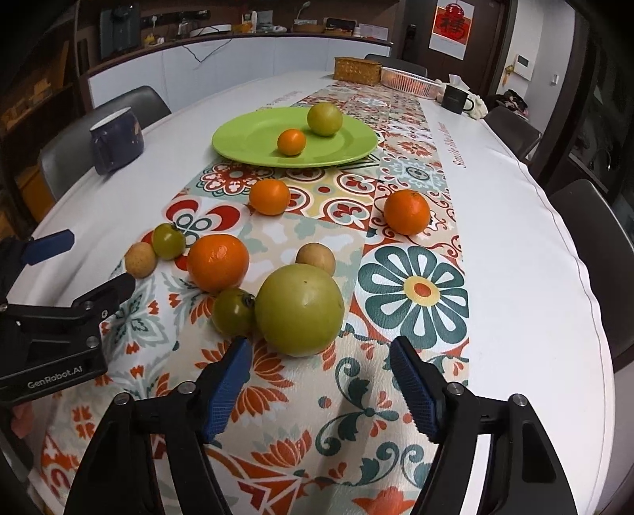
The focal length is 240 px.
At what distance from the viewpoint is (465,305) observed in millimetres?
164

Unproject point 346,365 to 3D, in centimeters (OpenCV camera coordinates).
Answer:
(1.5, 5.3, 13.4)

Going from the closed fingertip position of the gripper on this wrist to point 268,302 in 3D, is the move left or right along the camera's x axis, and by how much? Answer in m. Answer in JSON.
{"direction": "left", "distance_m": 0.026}

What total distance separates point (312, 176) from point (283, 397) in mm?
209

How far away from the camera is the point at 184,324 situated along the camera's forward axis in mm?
138

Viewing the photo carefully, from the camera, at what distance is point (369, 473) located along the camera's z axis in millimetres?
96

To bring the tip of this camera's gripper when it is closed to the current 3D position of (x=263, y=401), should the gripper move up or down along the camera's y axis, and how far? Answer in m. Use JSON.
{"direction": "down", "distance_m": 0.033}

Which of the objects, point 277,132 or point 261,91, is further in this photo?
point 261,91

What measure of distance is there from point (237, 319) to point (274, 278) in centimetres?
3.1

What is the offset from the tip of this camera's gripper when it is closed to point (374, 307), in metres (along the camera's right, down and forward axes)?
(0.034, -0.014, 0.028)

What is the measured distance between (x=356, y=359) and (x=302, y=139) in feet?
0.764

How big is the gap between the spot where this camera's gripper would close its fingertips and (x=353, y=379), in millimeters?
30

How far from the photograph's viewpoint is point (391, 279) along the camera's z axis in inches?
6.81

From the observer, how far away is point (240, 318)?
4.91 inches

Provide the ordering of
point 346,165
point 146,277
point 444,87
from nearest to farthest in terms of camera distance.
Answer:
point 146,277 → point 346,165 → point 444,87

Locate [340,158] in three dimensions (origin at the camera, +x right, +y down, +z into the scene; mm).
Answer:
(21, -121, 238)

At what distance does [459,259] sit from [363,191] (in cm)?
11.4

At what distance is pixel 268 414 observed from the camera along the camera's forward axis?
0.371 feet

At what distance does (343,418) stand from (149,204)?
0.264m

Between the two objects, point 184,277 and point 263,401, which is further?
point 184,277

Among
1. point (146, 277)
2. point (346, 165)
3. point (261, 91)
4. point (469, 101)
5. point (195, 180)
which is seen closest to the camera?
point (146, 277)

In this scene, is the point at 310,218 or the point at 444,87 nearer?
the point at 310,218

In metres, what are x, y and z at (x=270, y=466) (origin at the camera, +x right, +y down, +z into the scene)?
(-0.026, 0.101, 0.095)

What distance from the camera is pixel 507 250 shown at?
21.0 cm

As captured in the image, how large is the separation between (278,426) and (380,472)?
62mm

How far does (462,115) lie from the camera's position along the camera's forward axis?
0.643 meters

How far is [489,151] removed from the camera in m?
0.415
